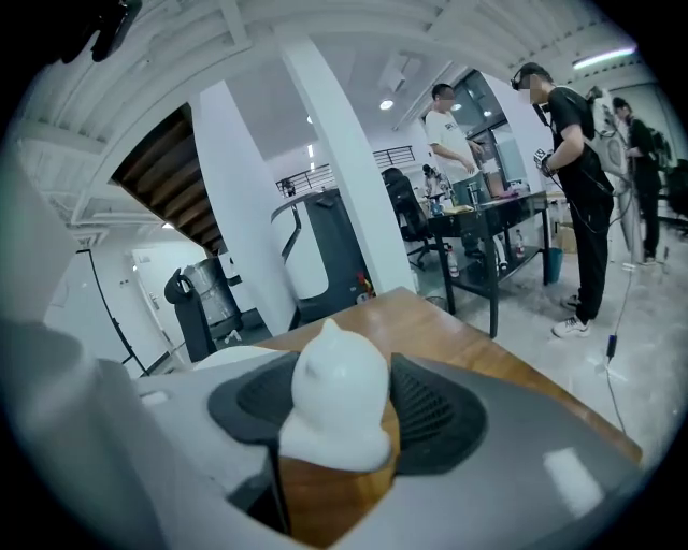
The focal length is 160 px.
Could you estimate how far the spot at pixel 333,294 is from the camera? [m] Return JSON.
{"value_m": 1.342}
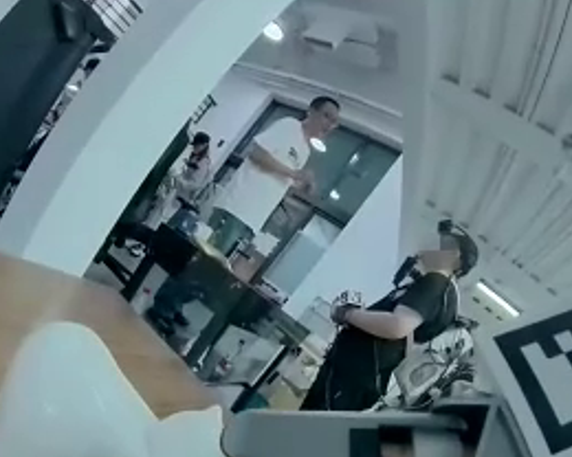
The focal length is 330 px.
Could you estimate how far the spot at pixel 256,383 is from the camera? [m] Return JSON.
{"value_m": 1.886}
